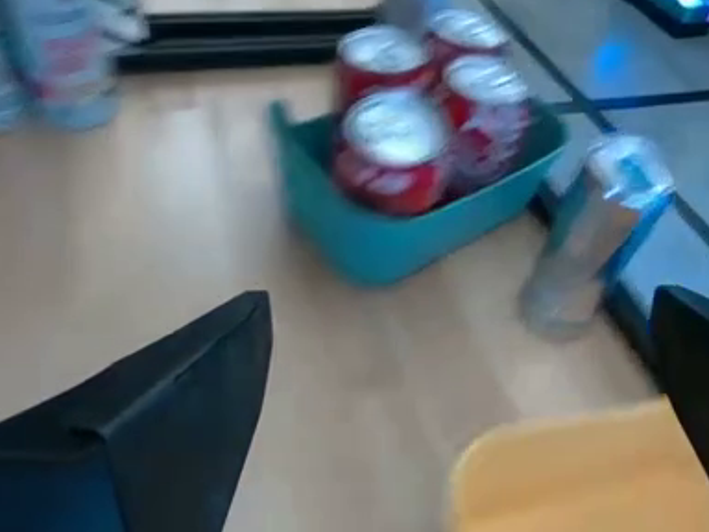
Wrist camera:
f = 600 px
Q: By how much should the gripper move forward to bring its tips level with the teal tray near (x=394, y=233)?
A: 23.5 centimetres
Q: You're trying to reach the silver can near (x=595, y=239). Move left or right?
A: right
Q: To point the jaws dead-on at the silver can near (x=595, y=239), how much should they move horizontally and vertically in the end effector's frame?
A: 9.6 centimetres to the right, 7.6 centimetres down
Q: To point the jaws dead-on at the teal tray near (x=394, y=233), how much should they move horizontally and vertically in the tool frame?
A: 2.0 centimetres to the left, 7.7 centimetres down
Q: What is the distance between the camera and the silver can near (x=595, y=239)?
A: 34.6 centimetres
